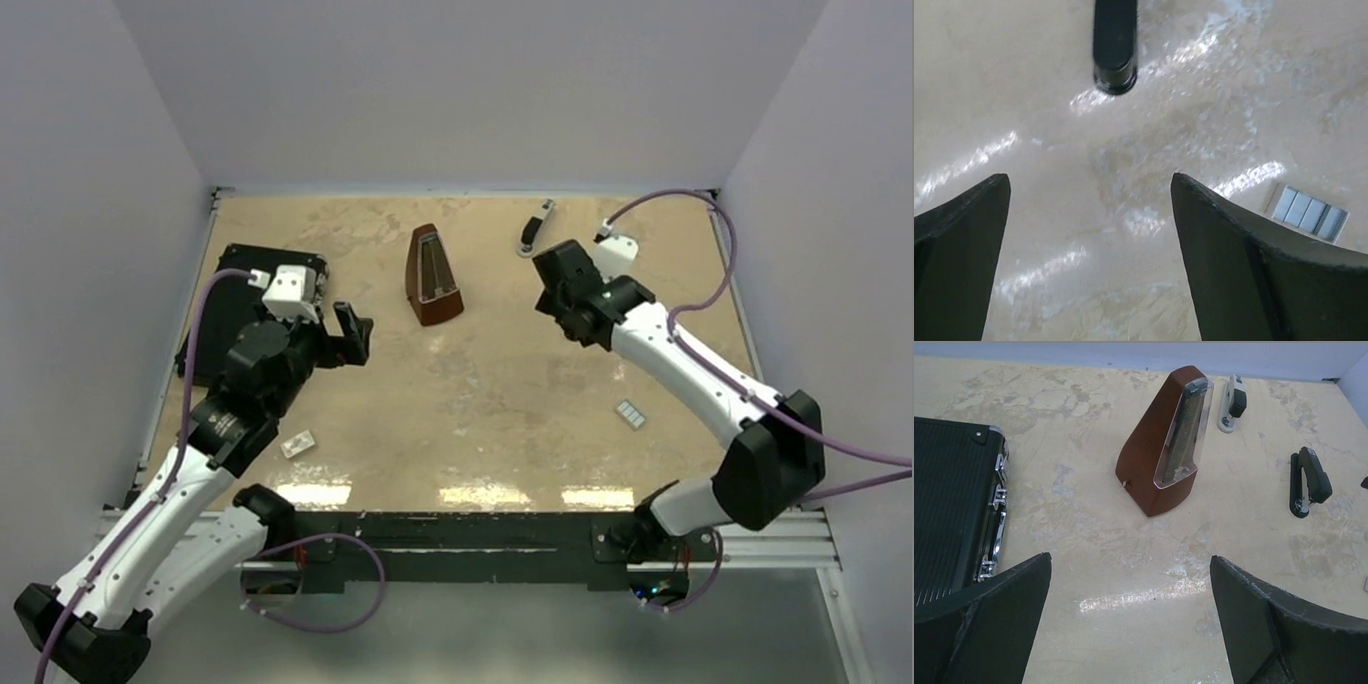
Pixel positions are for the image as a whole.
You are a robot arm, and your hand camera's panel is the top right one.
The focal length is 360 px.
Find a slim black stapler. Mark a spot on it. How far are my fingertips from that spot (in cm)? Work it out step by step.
Where the fingertips would meet: pixel (1089, 182), depth ~ 14.9 cm
Slim black stapler: pixel (1115, 6), depth ~ 23.9 cm
Ahead = object depth - fingertip depth = 23.9 - 14.9 = 9.0 cm
Right of the fingertips ~ 1.7 cm
Down from the fingertips ~ -10.6 cm
Total distance = sqrt(ahead**2 + right**2 + down**2) = sqrt(9.0**2 + 1.7**2 + (-10.6)**2) = 14.0 cm
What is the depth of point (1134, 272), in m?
0.312
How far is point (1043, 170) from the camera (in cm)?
31.5
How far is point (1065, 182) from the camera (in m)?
0.313
